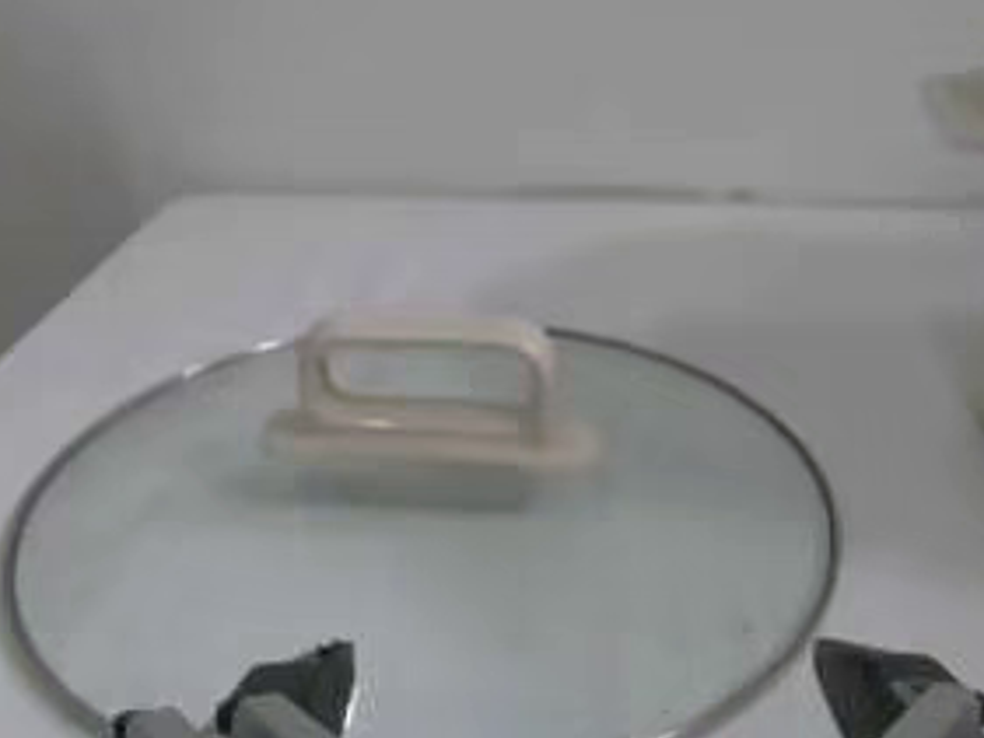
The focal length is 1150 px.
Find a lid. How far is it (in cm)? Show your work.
Position in the image: (499, 498)
Opposite edges: (8, 543), (835, 543)
Span in pixels = 835 - 8 = 827 px
Physical span ≈ 27.8 cm
Distance = focal length * physical span / span in pixels = 1150 * 27.8 / 827 = 38.7 cm
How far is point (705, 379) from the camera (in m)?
0.491
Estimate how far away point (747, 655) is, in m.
0.340
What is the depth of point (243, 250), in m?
0.637
